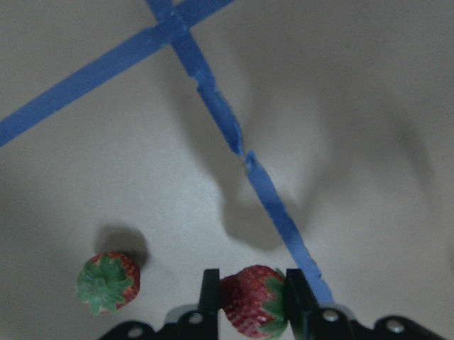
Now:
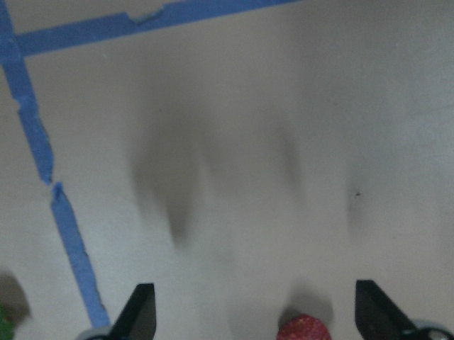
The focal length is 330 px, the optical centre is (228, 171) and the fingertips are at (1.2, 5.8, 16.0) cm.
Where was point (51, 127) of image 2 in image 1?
[231, 97]
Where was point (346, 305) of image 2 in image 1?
out of view
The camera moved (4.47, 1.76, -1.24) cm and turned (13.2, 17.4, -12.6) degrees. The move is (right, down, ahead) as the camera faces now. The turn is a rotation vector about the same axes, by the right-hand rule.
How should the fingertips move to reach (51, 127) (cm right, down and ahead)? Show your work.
Same point in image 1: (231, 97)
Lens distortion: small
With the camera's turn undone = (231, 97) rotated by (-13.2, -17.4, 12.6) degrees = (138, 164)
Parallax in x = 138 - 51 = 87 px
Pixels from centre = 138 - 228 = -90 px
Depth = (focal length * move right - pixels from centre * move ahead) / parallax = (330 * 4.47 - (-90) * (-1.24)) / 87 = (1475.1 - 111.6) / 87 = 1363.5 / 87 = 15.7 cm
Right of the camera = (x - centre x) * depth / focal length = (51 - 228) * 15.7 / 330 = -8.4 cm
Down from the camera = (y - centre y) * depth / focal length = (127 - 171) * 15.7 / 330 = -2.1 cm
Offset = (right, down, depth) - fingertips = (-8.4, -2.1, 15.7) - (1.2, 5.8, 16.0) = (-9.6, -7.9, -0.3) cm
Would the fingertips close on that exact spot? no
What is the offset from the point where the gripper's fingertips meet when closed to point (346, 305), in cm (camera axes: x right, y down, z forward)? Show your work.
Same point in image 1: out of view, so can't triangulate
Depth ~ 20.0 cm
Right of the camera = (x - centre x) * depth / focal length = (346 - 228) * 20.0 / 330 = 7.2 cm
Down from the camera = (y - centre y) * depth / focal length = (305 - 171) * 20.0 / 330 = 8.1 cm
Offset = (right, down, depth) - fingertips = (7.2, 8.1, 20.0) - (1.2, 5.8, 16.0) = (6.0, 2.3, 4.0) cm
Would the fingertips close on that exact spot? no
